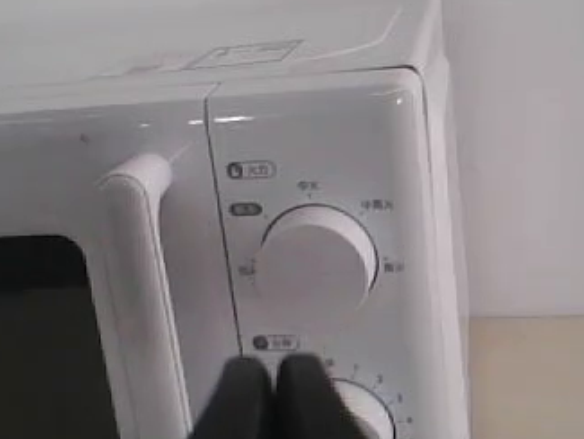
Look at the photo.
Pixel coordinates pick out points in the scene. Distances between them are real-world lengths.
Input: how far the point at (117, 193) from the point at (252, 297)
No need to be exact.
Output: approximately 3 inches
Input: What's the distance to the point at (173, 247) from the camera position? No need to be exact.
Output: approximately 14 inches
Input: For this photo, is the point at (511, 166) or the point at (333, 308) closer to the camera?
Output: the point at (333, 308)
